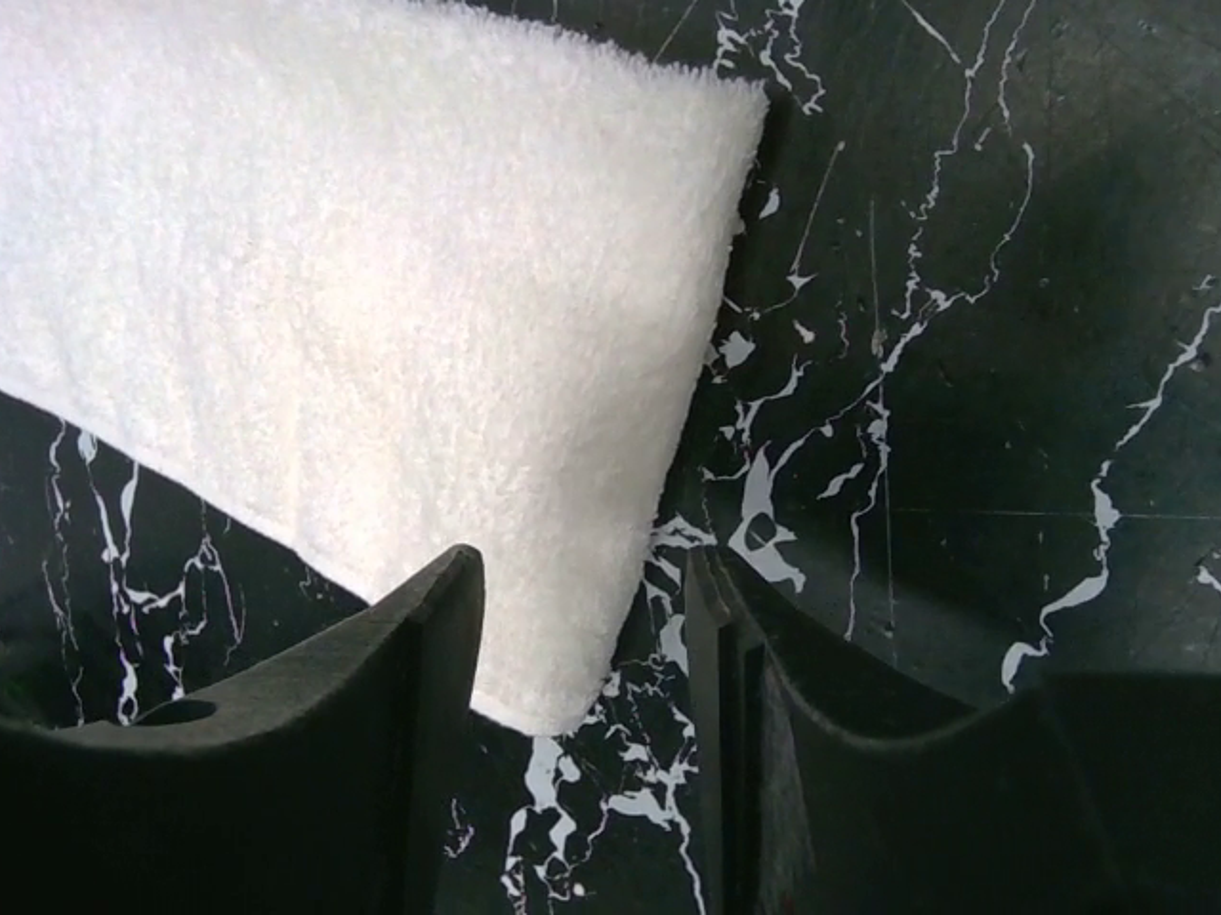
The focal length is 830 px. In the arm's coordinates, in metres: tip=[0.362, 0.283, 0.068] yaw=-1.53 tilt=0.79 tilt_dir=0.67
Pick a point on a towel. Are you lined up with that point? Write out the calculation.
Towel: at (332, 227)
Where the gripper would land, going straight down: (702, 490)
Gap right in the picture ~ -0.094 m
Gap up in the picture ~ 0.059 m
Picture right, in the arm's axes = (cos(yaw), sin(yaw)) = (cos(-1.53), sin(-1.53)) = (0.041, -0.999)
Picture up, in the arm's axes = (-sin(yaw), cos(yaw)) = (0.999, 0.041)
Move = gap right * picture right + gap up * picture up = -0.094 * (0.041, -0.999) + 0.059 * (0.999, 0.041) = (0.055, 0.096) m
Goal = tip + move = (0.362, 0.283) + (0.055, 0.096) = (0.417, 0.379) m
Length of the move = sqrt(0.055**2 + 0.096**2) = 0.111 m
Lined up (within 0.02 m)? 0.111 >= 0.02, so no
